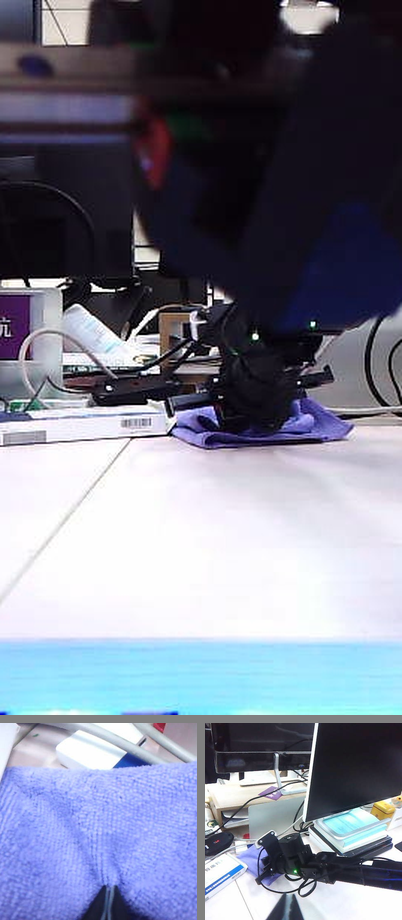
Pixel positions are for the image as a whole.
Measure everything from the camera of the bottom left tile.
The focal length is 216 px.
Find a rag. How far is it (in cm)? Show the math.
Location: (136, 834)
Endpoints: (126, 768), (126, 901)
Size in the image = 901 - 768 = 133 px
True size ~ 6.1 cm
Distance = focal length * true size / size in the image = 216 * 6.1 / 133 = 9.9 cm
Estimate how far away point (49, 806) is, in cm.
11.0
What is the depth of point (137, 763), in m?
0.147
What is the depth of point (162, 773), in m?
0.102
